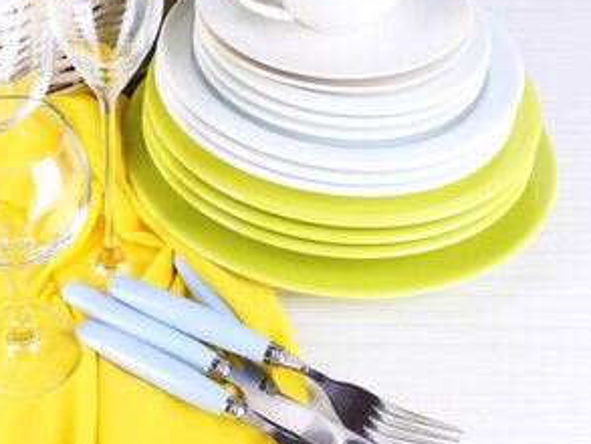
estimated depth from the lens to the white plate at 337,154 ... 1.20 m
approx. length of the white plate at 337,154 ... 0.20 m
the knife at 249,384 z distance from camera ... 1.14 m
